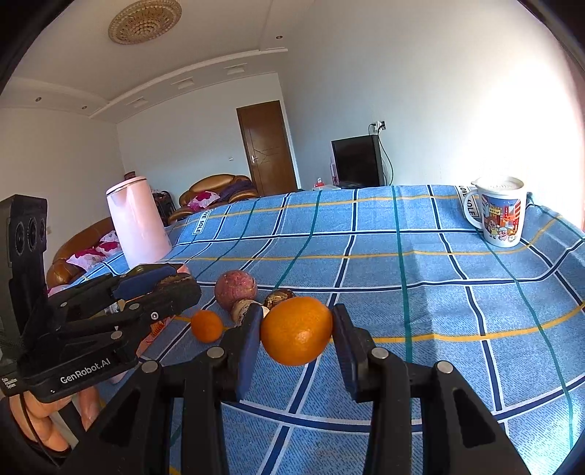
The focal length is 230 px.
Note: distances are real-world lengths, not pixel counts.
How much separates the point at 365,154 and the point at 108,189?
4.155 meters

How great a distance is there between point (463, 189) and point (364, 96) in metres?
1.661

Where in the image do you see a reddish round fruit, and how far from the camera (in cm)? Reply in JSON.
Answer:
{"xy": [234, 289], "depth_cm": 23.4}

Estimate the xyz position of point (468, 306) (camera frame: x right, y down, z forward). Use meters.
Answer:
(0.173, 0.055, 0.171)

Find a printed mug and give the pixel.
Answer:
(499,212)

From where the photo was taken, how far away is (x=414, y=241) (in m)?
0.319

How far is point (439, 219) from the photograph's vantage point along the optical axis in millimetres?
338

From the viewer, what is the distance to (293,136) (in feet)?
13.086

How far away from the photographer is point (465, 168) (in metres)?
0.879

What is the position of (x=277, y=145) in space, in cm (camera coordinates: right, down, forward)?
(-35.9, -215.1, 417.6)

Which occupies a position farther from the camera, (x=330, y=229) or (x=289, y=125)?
(x=289, y=125)

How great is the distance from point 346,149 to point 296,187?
2.871 m

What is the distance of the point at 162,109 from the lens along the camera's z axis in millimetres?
3195

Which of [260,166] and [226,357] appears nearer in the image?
[226,357]

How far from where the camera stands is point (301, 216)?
450 millimetres

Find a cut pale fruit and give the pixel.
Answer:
(244, 309)

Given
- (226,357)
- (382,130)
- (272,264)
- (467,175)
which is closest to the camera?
(226,357)

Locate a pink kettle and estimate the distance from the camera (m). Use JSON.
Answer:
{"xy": [138, 221], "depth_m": 0.437}

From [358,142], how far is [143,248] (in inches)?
65.30

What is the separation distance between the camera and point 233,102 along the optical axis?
356.8 centimetres

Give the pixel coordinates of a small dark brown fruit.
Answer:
(279, 297)

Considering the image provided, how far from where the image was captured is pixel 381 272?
0.873 feet
